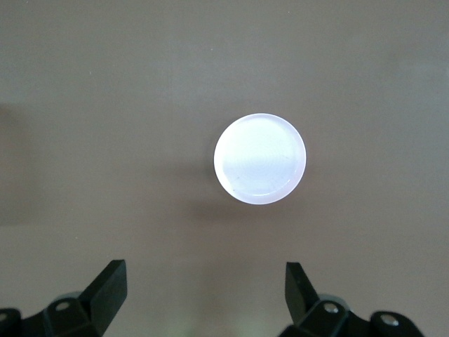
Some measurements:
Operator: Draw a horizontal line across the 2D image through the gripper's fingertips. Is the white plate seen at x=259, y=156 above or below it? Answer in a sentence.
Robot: In the 2D image, the white plate seen at x=259, y=156 is above the gripper's fingertips.
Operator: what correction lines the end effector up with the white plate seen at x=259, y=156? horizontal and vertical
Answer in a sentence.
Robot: I'd say 8.3 cm right and 4.1 cm up.
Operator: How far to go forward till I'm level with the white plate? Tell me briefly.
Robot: About 39.8 cm.
